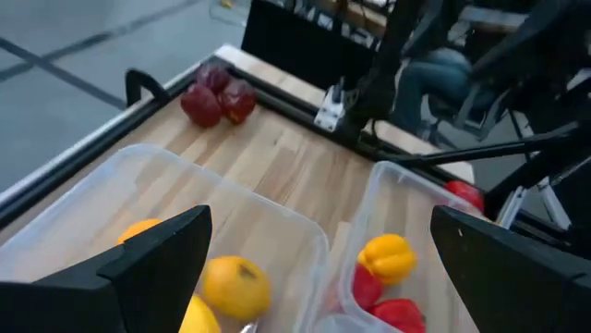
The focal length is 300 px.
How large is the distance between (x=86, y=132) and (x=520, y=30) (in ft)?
6.11

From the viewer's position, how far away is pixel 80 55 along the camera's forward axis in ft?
6.45

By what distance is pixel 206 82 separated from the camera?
62.4 centimetres

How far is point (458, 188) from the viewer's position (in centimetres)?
63.5

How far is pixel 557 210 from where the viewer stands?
235.1 centimetres

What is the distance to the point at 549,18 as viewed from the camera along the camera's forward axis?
21.5cm

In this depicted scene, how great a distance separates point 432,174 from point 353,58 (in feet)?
3.34

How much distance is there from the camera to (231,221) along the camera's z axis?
484mm

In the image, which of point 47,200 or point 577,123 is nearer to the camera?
point 47,200

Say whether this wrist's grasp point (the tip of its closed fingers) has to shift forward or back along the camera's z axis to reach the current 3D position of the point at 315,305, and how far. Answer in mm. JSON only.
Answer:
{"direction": "forward", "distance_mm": 175}

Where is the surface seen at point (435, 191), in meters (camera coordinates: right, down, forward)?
(0.216, 0.036, 0.466)

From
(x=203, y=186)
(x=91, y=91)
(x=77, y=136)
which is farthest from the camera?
(x=91, y=91)

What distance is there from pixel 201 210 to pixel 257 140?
533 mm

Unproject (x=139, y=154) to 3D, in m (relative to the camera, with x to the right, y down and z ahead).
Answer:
(-0.177, -0.017, 0.334)

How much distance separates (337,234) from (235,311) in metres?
0.24

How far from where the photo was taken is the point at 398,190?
2.174ft

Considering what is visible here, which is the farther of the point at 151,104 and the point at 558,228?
the point at 558,228

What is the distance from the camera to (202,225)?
0.10m

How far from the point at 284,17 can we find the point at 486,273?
172.1 cm

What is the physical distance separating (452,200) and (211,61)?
2.031 ft

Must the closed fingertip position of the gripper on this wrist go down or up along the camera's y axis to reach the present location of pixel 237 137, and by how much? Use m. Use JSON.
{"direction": "up", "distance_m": 0.084}

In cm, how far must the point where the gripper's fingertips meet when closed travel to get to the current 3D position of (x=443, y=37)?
28.0

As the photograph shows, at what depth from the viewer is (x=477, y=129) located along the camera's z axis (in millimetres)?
1851

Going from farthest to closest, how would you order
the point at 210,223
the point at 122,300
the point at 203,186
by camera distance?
the point at 203,186
the point at 210,223
the point at 122,300

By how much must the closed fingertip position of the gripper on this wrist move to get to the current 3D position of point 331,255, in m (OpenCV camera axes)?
(0.046, 0.126, 0.391)

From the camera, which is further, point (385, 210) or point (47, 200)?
point (385, 210)

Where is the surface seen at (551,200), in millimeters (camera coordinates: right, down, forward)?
(2072, 254, 2409)
